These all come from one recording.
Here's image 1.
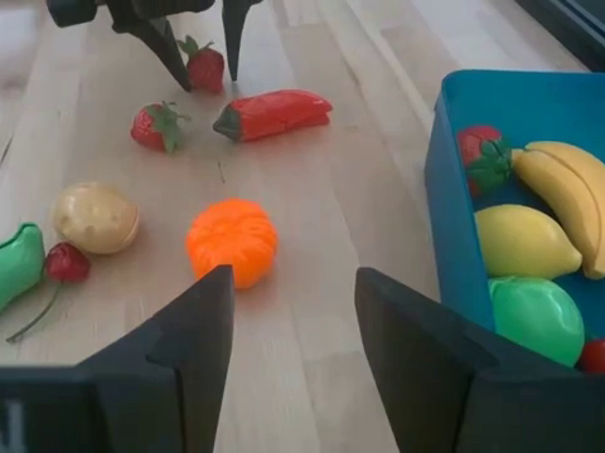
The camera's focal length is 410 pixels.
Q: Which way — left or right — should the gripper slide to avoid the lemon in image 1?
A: left
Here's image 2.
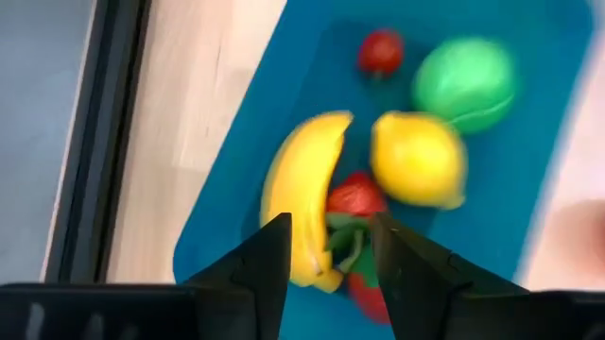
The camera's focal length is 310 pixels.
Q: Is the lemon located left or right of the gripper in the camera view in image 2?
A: right
